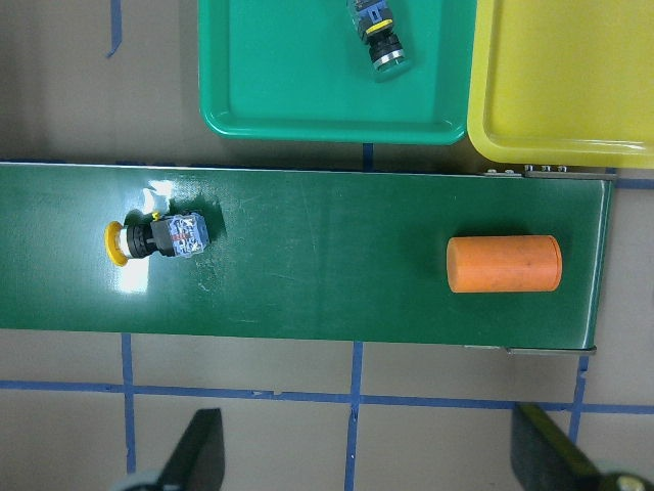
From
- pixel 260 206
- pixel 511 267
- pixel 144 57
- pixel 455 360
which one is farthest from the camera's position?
pixel 455 360

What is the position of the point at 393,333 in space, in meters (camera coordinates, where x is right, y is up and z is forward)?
(0.058, -0.079, 0.425)

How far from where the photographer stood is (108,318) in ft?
1.40

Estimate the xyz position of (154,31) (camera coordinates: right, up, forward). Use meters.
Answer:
(-0.165, 0.203, 0.450)

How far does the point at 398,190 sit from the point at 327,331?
13.9cm

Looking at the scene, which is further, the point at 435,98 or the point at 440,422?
the point at 440,422

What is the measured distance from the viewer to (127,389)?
0.52m

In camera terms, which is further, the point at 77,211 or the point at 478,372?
the point at 478,372

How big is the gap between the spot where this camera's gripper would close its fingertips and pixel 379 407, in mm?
374

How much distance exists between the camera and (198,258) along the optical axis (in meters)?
0.42

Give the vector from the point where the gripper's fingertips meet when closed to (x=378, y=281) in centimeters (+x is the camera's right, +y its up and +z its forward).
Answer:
(3.2, 2.6, 25.8)

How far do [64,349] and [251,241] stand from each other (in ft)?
0.86

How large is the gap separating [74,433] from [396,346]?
0.37 metres

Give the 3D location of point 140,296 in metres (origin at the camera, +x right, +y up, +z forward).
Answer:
(-0.168, -0.045, 0.424)

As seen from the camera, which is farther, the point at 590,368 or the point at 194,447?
the point at 590,368

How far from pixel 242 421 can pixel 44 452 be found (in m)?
0.23

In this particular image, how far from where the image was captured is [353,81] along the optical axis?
0.45m

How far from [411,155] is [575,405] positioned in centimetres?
32.0

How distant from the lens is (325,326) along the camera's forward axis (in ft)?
1.39

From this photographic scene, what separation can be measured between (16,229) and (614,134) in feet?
1.84

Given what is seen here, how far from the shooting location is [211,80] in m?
0.44

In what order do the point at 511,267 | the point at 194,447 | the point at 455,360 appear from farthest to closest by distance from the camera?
the point at 455,360, the point at 511,267, the point at 194,447

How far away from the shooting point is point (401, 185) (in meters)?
0.40

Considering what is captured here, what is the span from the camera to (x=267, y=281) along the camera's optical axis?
420mm

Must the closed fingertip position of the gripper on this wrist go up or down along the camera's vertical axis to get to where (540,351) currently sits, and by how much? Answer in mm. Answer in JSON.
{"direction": "down", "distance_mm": 36}

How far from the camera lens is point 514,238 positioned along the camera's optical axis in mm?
395

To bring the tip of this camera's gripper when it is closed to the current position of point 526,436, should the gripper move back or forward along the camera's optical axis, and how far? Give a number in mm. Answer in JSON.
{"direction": "back", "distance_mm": 26}
